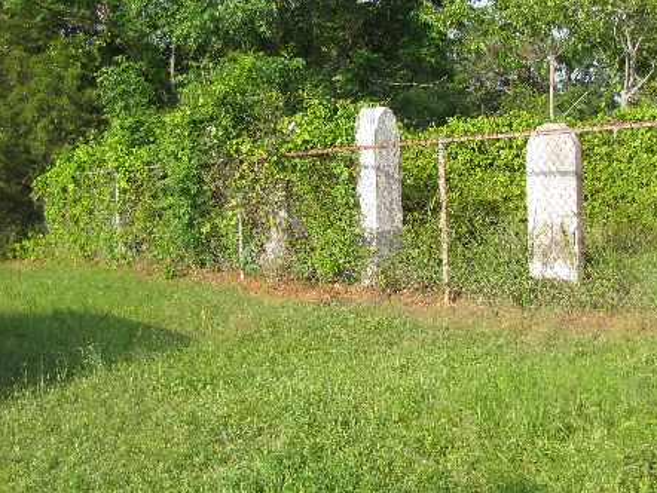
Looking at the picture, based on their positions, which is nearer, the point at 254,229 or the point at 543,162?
the point at 543,162

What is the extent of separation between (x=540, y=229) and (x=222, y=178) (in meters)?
4.46

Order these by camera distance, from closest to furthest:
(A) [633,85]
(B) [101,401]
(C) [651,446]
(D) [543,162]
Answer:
(C) [651,446] < (B) [101,401] < (D) [543,162] < (A) [633,85]

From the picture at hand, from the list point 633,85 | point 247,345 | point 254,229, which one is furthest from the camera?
point 633,85

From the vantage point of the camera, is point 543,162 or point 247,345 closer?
point 247,345

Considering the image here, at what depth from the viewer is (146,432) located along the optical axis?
5295mm

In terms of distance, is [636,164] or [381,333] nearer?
[381,333]

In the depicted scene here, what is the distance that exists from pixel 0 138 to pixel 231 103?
19.1ft

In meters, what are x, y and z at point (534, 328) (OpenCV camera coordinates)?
(1.72, 0.68, 7.24)

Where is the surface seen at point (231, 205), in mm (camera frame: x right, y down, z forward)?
(-1235, -526, 11109)

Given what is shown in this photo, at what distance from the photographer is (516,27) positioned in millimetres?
16523

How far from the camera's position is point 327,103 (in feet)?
38.2

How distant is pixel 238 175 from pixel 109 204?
10.8 feet

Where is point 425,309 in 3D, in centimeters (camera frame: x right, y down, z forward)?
(94, 61, 841)

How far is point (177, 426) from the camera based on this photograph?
5311 millimetres

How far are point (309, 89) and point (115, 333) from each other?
727cm

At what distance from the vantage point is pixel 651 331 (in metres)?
6.96

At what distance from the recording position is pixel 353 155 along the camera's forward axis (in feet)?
32.4

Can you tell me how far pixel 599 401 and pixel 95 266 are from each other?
32.2 ft

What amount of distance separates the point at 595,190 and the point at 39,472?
23.9 ft

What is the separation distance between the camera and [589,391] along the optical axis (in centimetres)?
519

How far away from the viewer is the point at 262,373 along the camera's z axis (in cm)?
638

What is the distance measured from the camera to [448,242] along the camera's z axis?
356 inches
